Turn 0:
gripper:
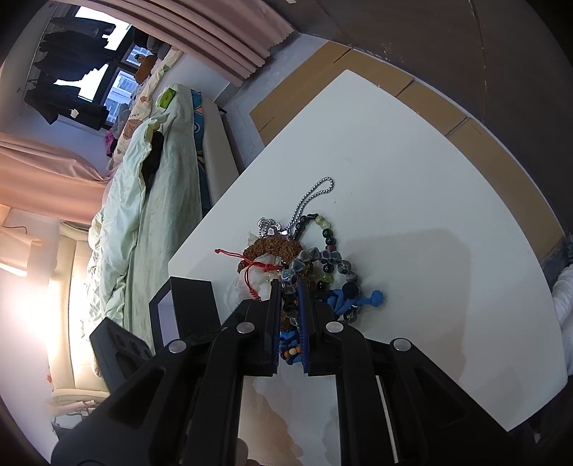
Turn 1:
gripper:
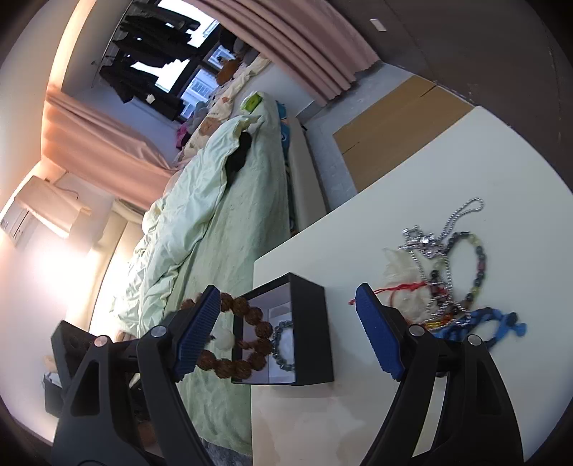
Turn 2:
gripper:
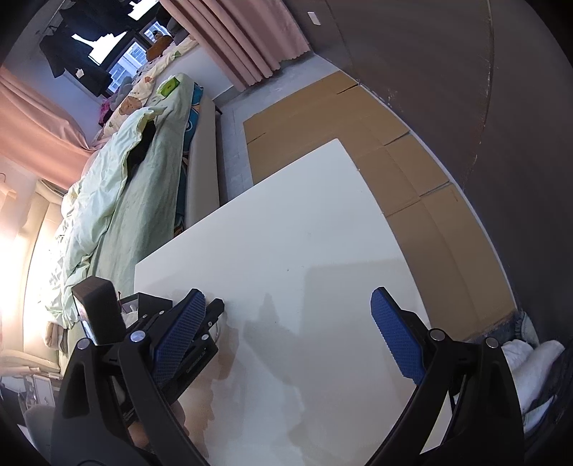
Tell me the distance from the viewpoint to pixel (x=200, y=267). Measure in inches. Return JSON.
{"result_in": 11.1}

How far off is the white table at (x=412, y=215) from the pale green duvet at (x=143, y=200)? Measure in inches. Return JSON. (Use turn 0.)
{"result_in": 31.5}

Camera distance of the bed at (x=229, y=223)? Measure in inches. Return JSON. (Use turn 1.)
{"result_in": 23.8}

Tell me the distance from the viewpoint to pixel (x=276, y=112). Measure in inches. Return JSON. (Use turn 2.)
{"result_in": 44.5}

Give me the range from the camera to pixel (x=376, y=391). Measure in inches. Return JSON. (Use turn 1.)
{"result_in": 5.9}

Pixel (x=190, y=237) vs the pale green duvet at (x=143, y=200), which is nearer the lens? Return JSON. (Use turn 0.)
{"result": "pixel (x=190, y=237)"}

